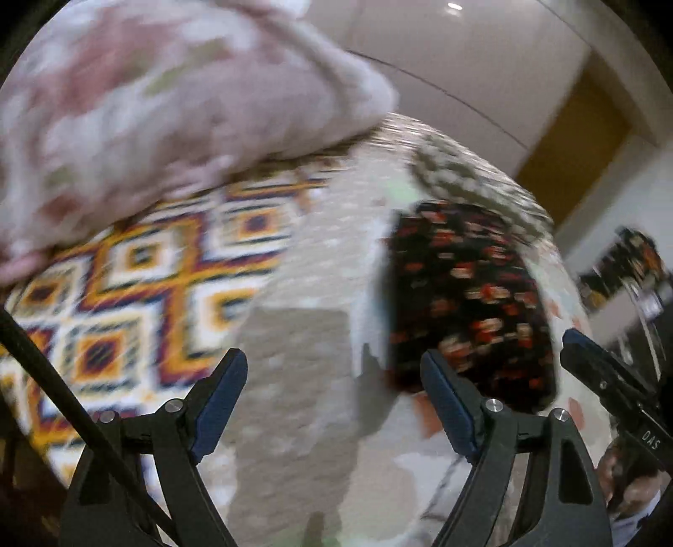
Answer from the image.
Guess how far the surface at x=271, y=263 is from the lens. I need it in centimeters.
27.5 cm
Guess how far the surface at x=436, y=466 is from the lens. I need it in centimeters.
18.9 cm
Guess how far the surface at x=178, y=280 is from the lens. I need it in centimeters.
22.7 cm
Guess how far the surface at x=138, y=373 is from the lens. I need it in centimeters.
16.2 cm
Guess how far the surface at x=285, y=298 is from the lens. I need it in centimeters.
25.1 cm
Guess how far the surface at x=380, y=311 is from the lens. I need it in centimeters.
28.2 cm
